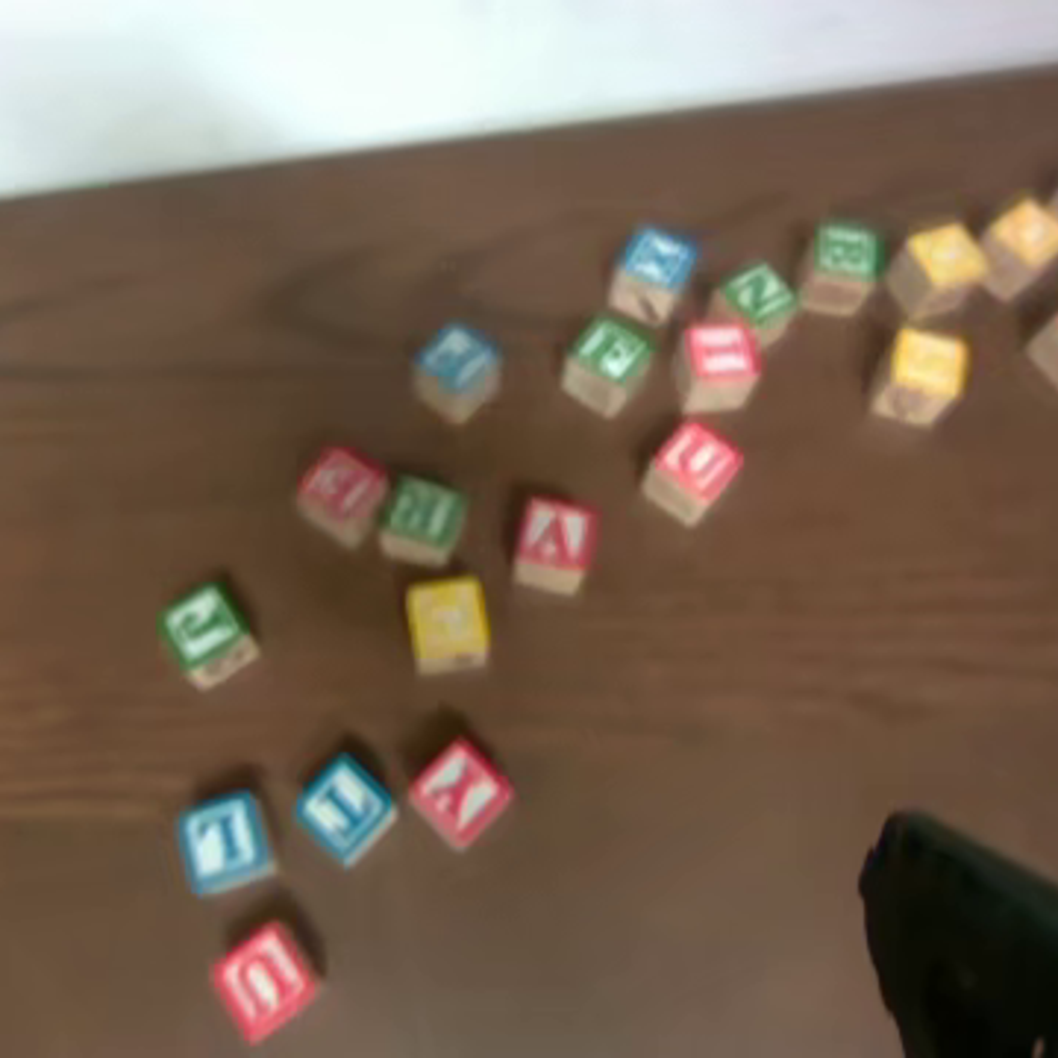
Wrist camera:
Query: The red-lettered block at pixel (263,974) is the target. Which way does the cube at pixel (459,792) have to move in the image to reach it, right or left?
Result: left
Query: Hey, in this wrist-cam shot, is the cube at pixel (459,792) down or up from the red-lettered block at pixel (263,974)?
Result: up
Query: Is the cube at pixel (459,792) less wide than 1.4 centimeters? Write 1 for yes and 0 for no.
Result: 0
